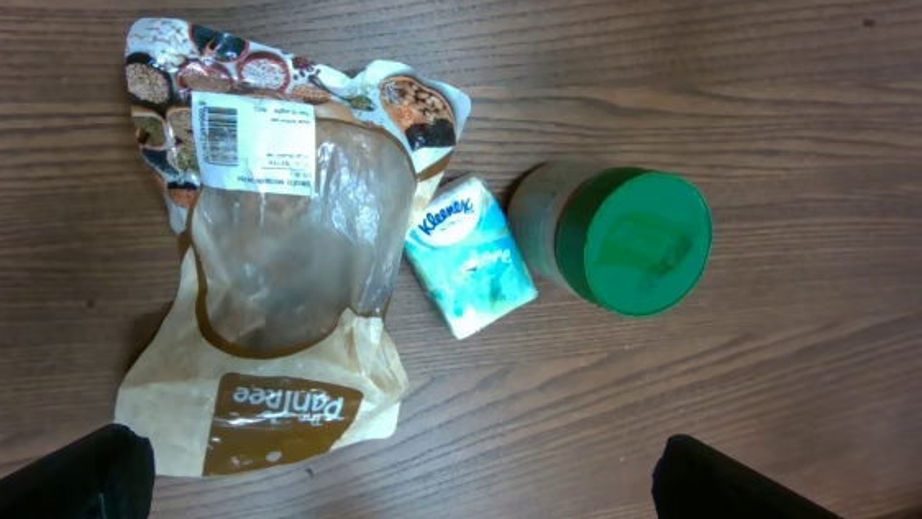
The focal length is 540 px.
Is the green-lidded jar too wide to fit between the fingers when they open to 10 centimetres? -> no
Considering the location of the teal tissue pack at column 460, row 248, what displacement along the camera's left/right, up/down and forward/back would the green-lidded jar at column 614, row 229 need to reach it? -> left: 6.2 centimetres, down: 0.7 centimetres and forward: 4.5 centimetres
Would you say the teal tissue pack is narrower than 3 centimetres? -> no
